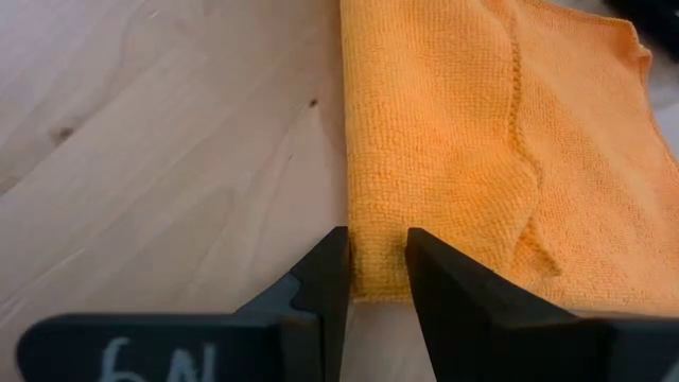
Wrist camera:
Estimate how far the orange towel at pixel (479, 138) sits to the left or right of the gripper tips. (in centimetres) 4.9 to the right
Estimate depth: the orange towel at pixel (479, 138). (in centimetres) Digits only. 15.1
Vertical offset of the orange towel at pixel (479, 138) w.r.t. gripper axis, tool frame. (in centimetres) 2.5 up
